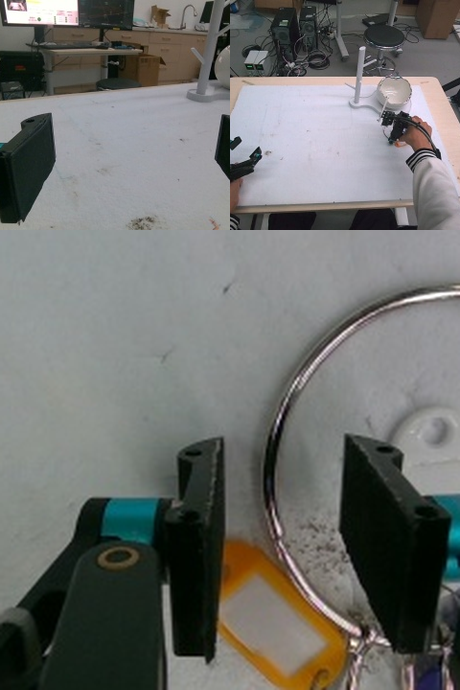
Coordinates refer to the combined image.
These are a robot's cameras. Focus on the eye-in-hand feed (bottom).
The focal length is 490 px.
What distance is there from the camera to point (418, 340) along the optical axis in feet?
0.355

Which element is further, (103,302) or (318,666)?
(318,666)

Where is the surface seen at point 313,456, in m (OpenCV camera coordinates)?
(0.020, -0.001, 0.113)

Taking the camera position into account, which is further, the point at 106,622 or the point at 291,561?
the point at 291,561

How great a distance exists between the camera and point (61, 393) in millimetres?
105

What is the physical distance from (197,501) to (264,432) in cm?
4.3

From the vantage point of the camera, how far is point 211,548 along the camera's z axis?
2.80 inches

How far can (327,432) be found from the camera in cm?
11.2

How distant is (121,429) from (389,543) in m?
0.063

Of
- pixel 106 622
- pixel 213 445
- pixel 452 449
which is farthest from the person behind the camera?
pixel 452 449

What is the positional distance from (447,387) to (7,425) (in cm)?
9.9

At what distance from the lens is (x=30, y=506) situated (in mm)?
111

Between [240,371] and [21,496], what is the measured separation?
0.186 feet

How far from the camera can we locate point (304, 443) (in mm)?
112

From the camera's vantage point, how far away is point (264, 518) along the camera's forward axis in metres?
0.117

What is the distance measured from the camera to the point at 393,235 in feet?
0.335

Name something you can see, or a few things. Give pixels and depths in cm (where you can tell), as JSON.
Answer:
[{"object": "white tag", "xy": [436, 436], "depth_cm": 11.4}, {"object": "orange tag", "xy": [268, 622], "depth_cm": 12.1}, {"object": "large metal key ring", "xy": [452, 296]}]

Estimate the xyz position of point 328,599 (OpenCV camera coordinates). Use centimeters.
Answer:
(2.5, 3.5, 12.2)
